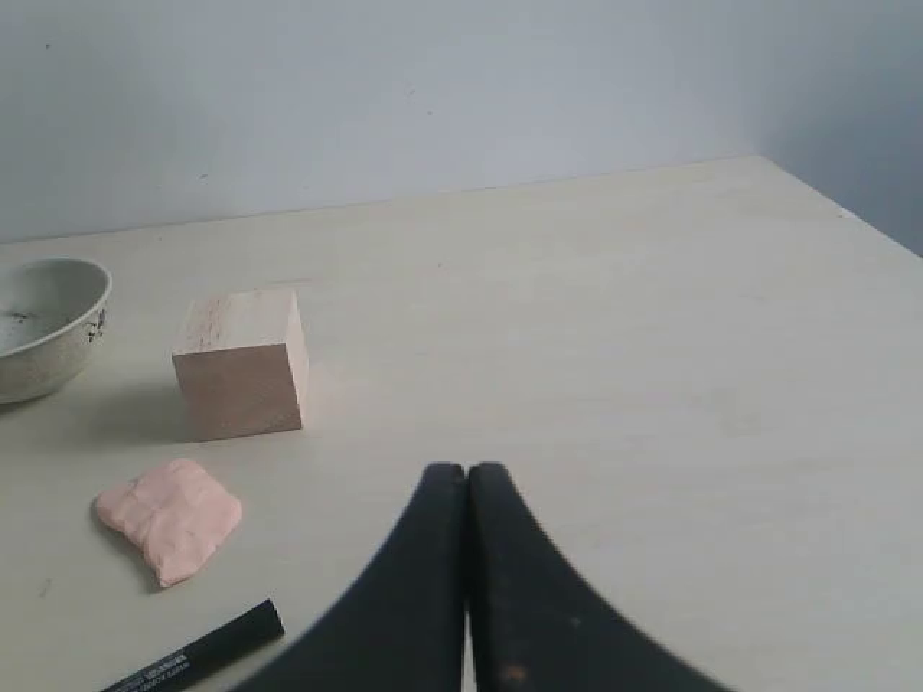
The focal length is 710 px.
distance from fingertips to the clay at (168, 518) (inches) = 10.9
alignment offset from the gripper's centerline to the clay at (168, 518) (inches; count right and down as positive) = -5.5, 5.5
